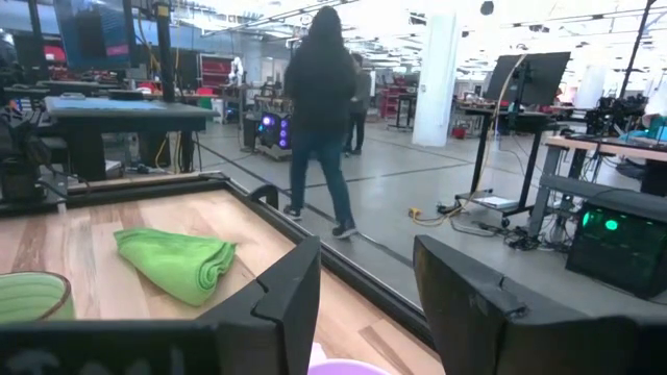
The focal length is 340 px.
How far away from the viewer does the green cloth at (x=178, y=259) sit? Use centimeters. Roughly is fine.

about 43 centimeters

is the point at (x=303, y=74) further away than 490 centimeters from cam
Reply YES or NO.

NO

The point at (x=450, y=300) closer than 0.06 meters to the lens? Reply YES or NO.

NO

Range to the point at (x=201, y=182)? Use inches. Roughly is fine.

about 31 inches

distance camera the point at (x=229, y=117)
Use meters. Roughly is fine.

about 5.54 meters

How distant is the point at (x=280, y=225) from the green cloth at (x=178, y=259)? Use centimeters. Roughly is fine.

about 20 centimeters

